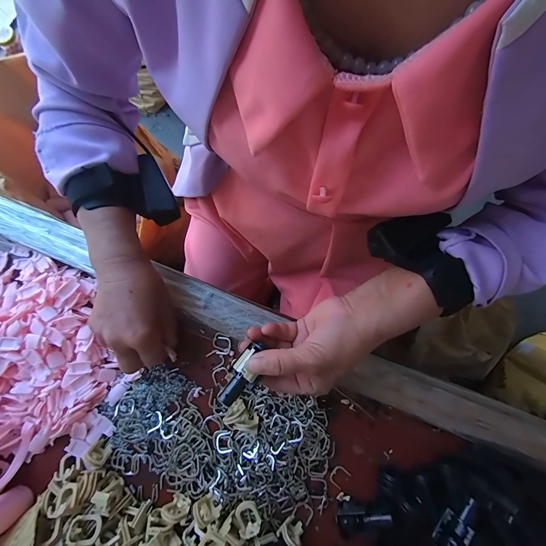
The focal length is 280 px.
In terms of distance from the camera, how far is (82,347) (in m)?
0.292

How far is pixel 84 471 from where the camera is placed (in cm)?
27.9

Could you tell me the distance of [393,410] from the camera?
28.9 cm

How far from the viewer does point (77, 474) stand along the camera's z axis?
0.916 feet

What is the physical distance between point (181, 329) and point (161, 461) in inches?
5.32

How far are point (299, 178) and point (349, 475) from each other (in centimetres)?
29.2

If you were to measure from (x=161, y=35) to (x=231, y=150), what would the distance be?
0.238 feet

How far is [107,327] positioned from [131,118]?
0.691ft

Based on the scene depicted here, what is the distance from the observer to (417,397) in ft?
0.911

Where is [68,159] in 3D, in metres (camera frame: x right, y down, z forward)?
(-0.183, -0.101, 0.248)

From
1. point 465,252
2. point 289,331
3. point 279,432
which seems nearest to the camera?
point 465,252

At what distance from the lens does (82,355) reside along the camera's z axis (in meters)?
0.294

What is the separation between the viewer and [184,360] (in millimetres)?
307

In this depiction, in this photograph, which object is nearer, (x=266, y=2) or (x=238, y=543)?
(x=266, y=2)

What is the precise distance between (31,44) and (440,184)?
1.060 ft

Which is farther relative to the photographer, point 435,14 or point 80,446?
point 80,446

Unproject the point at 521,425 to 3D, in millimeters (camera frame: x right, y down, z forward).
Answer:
(240, 147, 268)

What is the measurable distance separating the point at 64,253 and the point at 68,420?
17.9 centimetres

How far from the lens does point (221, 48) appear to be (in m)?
0.143

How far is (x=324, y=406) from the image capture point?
291 millimetres

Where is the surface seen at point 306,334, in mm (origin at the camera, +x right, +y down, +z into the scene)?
(30, 55, 250)

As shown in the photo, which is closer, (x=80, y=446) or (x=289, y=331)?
(x=289, y=331)

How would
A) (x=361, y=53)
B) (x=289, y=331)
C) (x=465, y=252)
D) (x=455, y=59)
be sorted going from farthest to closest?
(x=289, y=331) → (x=465, y=252) → (x=361, y=53) → (x=455, y=59)
